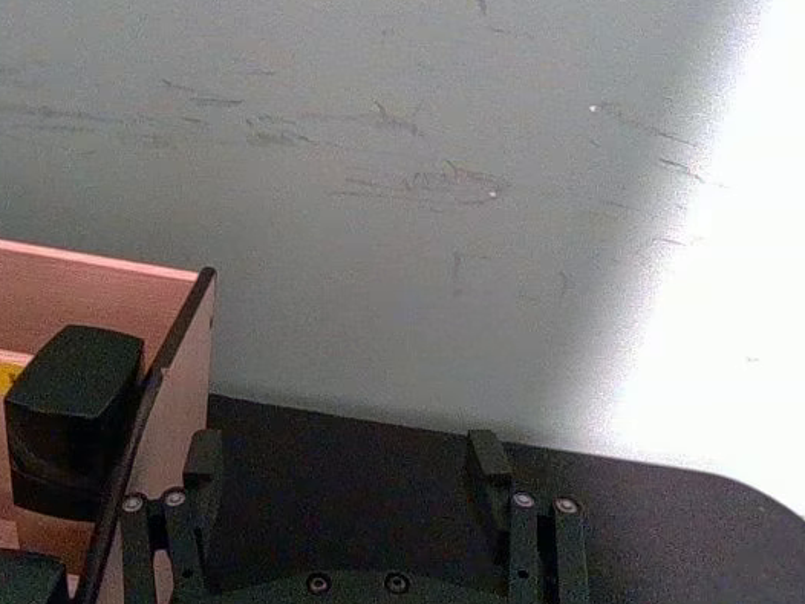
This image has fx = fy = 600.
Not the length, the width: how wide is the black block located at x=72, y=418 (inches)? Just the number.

1.3

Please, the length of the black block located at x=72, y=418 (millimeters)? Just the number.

53

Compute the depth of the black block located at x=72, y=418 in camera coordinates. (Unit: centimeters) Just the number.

15.3

